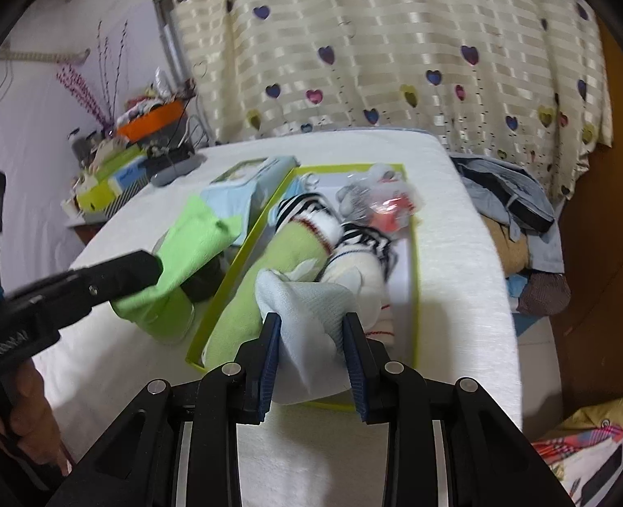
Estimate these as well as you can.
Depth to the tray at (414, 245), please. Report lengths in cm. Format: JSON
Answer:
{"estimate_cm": 19.2}
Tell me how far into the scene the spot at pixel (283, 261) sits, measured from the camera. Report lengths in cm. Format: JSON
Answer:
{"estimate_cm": 14.2}
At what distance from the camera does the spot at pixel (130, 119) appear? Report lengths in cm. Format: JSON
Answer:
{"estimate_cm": 67.2}
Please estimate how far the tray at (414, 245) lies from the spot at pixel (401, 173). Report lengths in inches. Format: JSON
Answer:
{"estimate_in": 5.5}
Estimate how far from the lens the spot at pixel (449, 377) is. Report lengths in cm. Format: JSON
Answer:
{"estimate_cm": 13.8}
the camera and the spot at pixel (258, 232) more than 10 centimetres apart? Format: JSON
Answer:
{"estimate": true}
